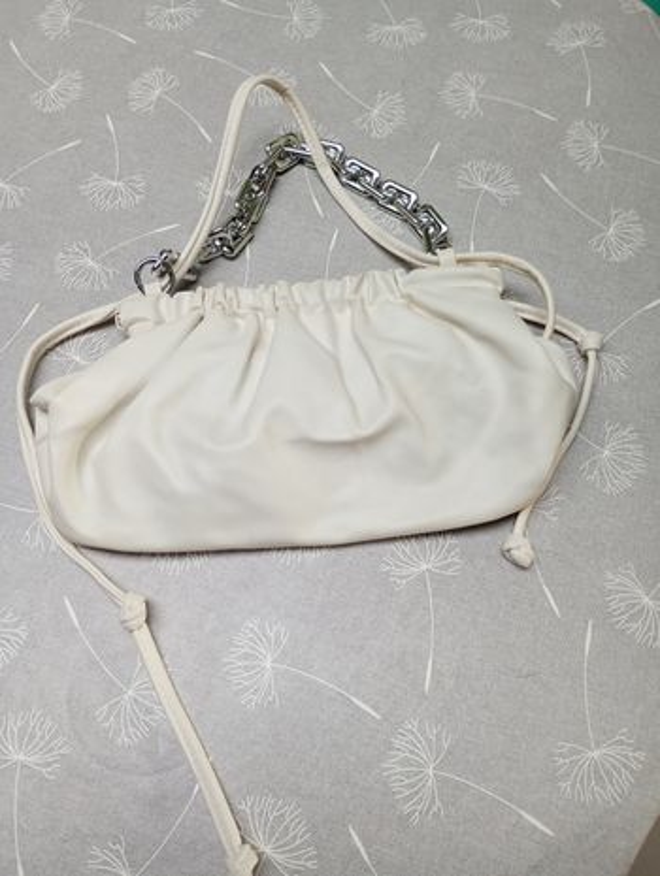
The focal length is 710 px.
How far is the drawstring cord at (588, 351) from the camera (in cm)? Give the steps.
Edge pixels: (540, 309), (525, 570)
Physical span ≈ 14.9 cm
Span in the image = √((540 − 525)² + (570 − 309)²) = 261 px
Distance from the camera = focal length × physical span ÷ span in the image = 710 × 14.9 ÷ 261 = 40.5 cm
